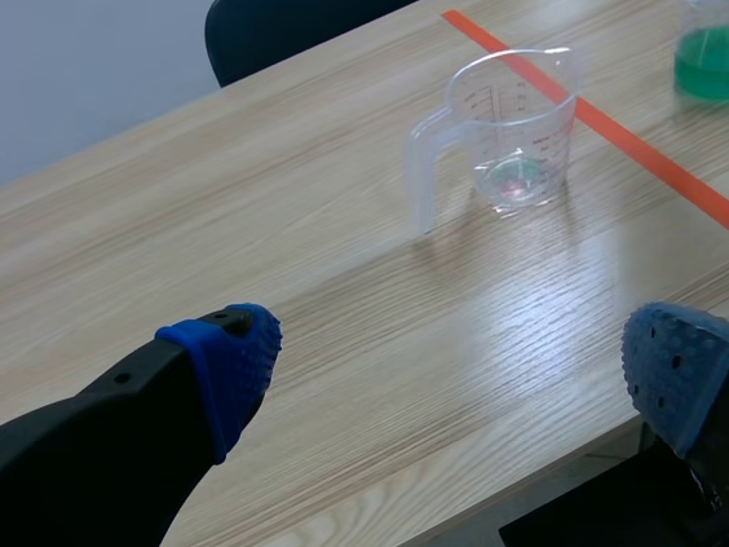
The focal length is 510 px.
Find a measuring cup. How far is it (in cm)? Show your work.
Position in the image: (512, 128)
Edges: (409, 156), (573, 115)
Size in pixels = sqrt((573 - 409)**2 + (156 - 115)**2) = 169 px
Actual size ~ 11.3 cm
Distance = focal length * actual size / size in pixels = 510 * 11.3 / 169 = 34.1 cm
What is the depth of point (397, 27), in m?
0.626
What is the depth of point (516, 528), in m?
0.470
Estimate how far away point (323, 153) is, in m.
0.496
